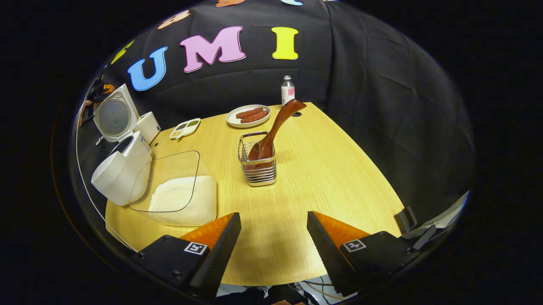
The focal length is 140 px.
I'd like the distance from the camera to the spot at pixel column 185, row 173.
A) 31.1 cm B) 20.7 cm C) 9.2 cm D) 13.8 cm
A
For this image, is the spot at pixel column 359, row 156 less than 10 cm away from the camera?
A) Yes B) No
B
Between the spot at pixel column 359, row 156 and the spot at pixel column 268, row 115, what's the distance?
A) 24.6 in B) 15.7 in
B
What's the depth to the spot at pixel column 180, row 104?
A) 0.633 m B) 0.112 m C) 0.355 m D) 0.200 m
A
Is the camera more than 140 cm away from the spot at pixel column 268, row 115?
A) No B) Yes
A
